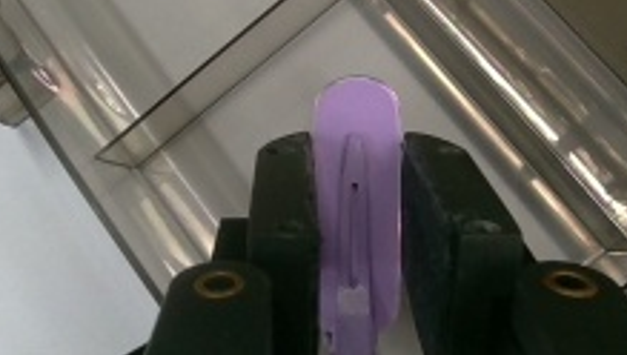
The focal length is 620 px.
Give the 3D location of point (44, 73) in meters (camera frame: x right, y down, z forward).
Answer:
(-0.059, -0.023, 0.134)

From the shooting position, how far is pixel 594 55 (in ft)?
0.40

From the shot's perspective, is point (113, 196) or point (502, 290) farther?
point (113, 196)

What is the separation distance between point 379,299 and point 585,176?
5.3 centimetres

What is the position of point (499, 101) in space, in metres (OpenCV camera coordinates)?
(0.037, -0.015, 0.123)

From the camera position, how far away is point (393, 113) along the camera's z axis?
9.0 cm

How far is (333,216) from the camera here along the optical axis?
91 millimetres

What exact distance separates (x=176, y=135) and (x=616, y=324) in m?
0.09

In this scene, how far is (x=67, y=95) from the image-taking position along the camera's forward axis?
13.6 cm

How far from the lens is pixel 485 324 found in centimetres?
7.5

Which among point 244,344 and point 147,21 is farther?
point 147,21

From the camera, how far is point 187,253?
12.9 centimetres

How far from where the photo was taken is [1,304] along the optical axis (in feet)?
0.44

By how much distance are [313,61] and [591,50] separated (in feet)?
0.18

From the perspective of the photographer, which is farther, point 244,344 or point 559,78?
point 559,78

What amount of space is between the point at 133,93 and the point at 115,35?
1.4 cm

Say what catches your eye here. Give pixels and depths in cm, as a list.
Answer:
- flat purple clip [359,227]: 9.1 cm

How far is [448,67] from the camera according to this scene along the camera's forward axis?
0.12m
